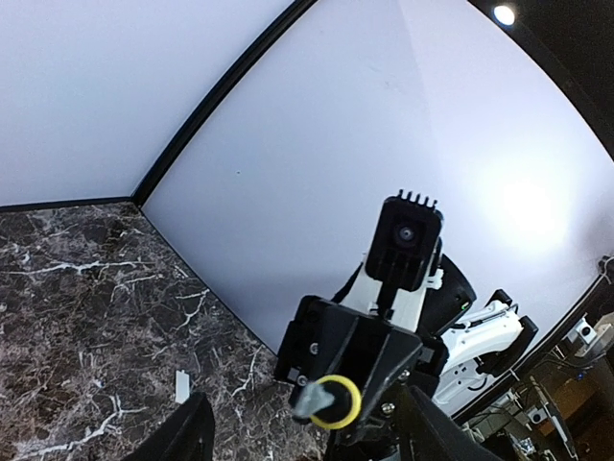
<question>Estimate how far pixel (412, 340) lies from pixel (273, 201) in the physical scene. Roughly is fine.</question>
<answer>62 cm.</answer>
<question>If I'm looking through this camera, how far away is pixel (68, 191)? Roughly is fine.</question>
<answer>56 cm.</answer>
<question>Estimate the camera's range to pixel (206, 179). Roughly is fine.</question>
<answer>79 cm.</answer>
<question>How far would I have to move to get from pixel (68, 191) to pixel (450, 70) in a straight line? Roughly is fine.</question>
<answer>87 cm.</answer>
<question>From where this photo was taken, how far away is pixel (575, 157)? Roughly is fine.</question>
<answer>58 cm.</answer>
